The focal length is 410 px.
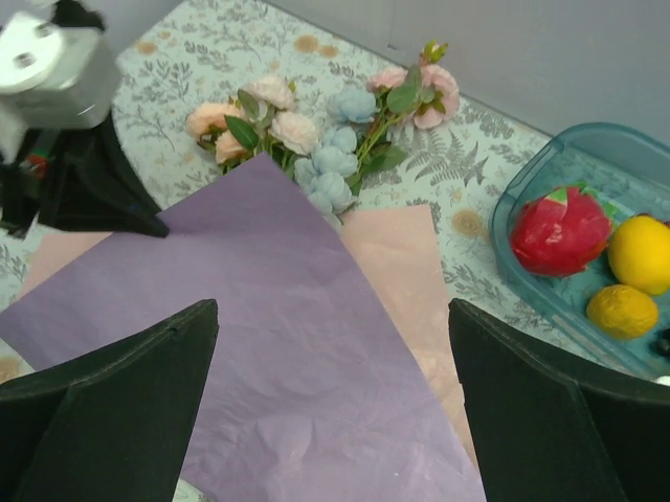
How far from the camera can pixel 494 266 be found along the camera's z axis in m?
0.500

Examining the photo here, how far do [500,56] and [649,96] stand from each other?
0.180m

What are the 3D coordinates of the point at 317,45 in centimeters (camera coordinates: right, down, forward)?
(-2.8, -33.5, 65.1)

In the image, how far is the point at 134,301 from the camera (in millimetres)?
359

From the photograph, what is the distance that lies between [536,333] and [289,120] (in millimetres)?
388

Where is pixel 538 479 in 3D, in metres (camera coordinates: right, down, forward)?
(0.041, 0.046, 0.083)

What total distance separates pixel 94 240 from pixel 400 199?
15.72 inches

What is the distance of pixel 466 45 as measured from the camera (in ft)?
1.835

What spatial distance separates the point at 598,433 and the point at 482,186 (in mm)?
518

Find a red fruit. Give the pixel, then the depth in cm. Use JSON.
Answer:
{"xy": [561, 230], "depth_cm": 41.9}

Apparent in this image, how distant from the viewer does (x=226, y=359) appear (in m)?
0.390

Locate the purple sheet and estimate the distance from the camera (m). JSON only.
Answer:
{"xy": [283, 346], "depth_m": 0.394}

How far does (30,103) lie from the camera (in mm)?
181

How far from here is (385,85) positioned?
0.521 m

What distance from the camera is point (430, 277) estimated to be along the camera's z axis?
49.6cm

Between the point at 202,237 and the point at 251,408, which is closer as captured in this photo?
the point at 202,237

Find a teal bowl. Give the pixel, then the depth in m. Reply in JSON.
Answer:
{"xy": [520, 183], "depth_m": 0.453}

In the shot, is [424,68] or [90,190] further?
[424,68]

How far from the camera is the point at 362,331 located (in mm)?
401
